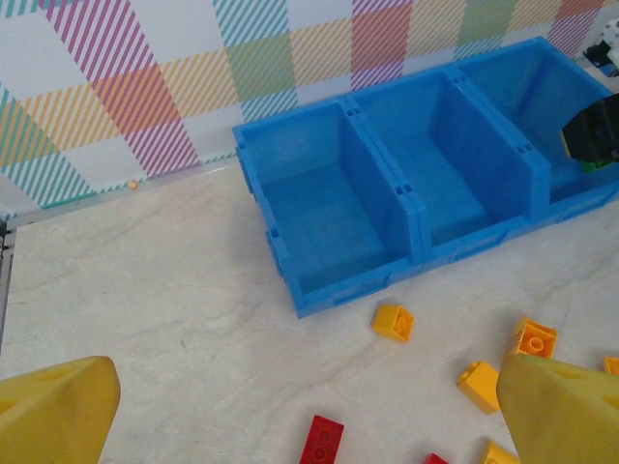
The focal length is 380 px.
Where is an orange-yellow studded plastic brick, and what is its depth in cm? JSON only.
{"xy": [394, 323], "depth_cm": 41.9}
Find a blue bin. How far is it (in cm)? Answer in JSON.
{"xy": [342, 234], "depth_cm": 51.4}
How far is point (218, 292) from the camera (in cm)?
48.6
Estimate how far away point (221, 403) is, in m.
0.416
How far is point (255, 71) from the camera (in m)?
0.525
